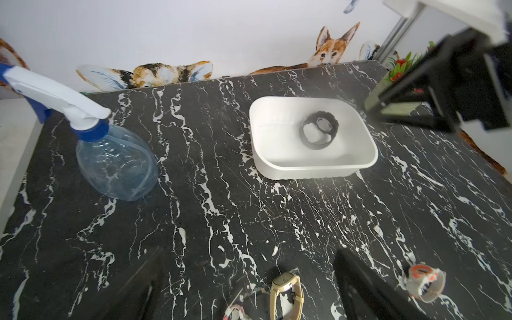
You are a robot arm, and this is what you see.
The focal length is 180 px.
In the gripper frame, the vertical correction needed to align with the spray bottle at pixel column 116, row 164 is 0.024 m down.
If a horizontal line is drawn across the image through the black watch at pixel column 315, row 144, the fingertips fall below it.
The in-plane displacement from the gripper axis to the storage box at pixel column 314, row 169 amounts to 0.107 m right and 0.068 m down.
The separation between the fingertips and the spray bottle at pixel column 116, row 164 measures 0.219 m.
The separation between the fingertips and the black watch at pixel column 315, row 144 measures 0.327 m.
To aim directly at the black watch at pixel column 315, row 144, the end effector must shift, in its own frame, down.
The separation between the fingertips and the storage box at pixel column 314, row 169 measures 0.235 m.
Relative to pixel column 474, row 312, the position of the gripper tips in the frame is higher.
